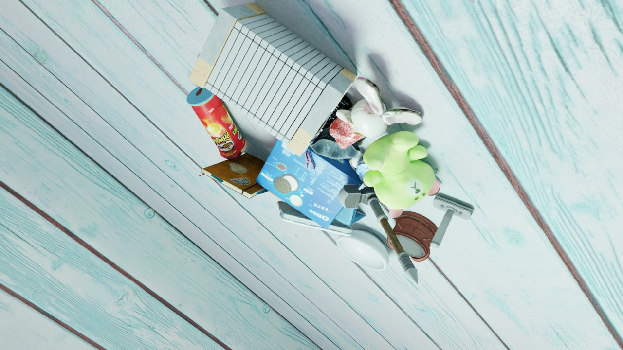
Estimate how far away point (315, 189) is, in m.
1.139
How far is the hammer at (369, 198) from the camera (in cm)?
96.5
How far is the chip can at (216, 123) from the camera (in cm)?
125.5
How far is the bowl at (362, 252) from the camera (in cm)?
140.2
